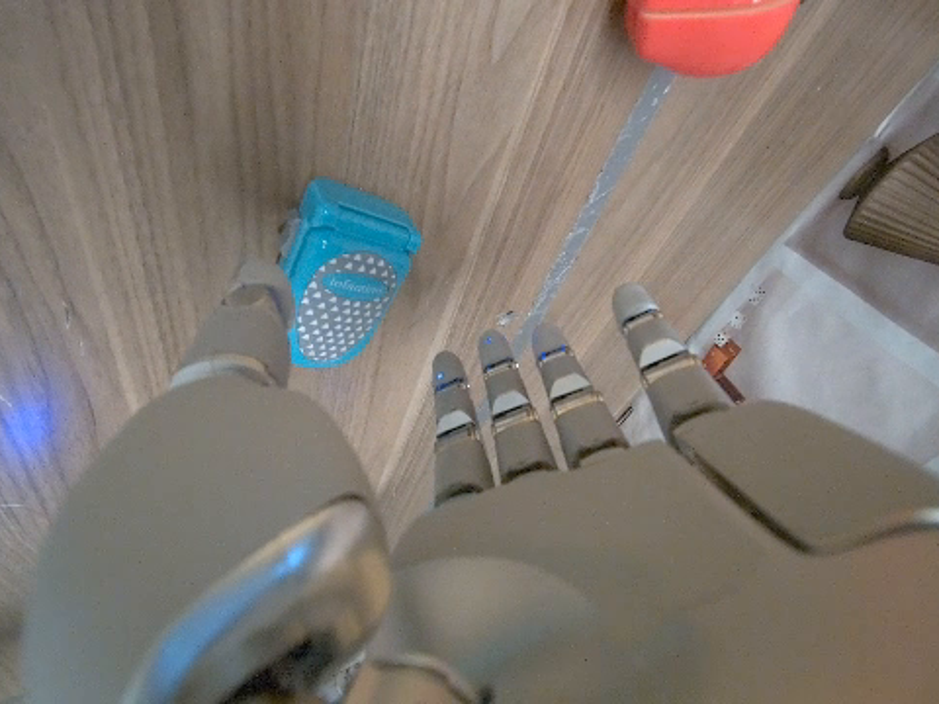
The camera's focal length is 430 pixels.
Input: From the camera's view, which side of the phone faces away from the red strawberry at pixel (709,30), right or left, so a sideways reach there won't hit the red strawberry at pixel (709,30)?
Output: left
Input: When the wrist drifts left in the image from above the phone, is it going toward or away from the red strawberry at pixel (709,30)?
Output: away from
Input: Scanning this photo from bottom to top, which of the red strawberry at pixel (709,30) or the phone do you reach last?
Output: the red strawberry
